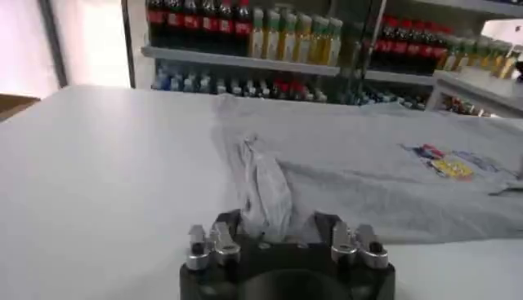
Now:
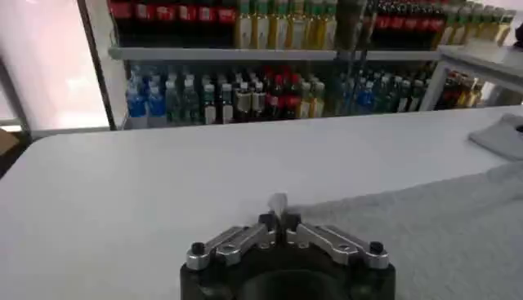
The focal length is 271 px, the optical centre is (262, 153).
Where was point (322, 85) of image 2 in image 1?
[324, 97]
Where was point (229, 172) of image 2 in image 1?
[187, 116]
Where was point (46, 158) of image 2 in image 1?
[73, 95]
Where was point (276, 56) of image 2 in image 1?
[283, 67]
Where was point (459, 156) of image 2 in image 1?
[369, 133]
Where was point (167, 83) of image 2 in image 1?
[186, 81]
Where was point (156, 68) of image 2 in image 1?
[180, 69]
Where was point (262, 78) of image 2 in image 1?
[271, 86]
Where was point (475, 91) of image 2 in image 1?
hidden
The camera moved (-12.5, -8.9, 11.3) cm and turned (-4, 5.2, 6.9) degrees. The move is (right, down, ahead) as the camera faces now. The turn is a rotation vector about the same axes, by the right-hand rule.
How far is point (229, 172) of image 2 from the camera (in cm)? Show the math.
Same point in image 1: (187, 116)
Lens distortion: small
Corrected for the turn = (187, 116) rotated by (4, -5.2, -6.9) degrees = (154, 106)
Shift in x = 154 − 229 = -75 px
Pixels from centre = 154 − 262 = -108 px
Depth = (focal length × move right − pixels from centre × move ahead) / shift = (271 × (-12.5) − (-108) × 11.3) / (-75) = (-3387.5 − (-1220.4)) / (-75) = -2167.1 / (-75) = 28.9 cm
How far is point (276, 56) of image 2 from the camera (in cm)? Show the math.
Same point in image 1: (283, 67)
Lens distortion: small
Corrected for the turn = (283, 67) rotated by (4, -5.2, -6.9) degrees = (247, 45)
Shift in x = 247 − 276 = -29 px
Pixels from centre = 247 − 262 = -15 px
Depth = (focal length × move right − pixels from centre × move ahead) / shift = (271 × (-12.5) − (-15) × 11.3) / (-29) = (-3387.5 − (-169.5)) / (-29) = -3218 / (-29) = 111.0 cm
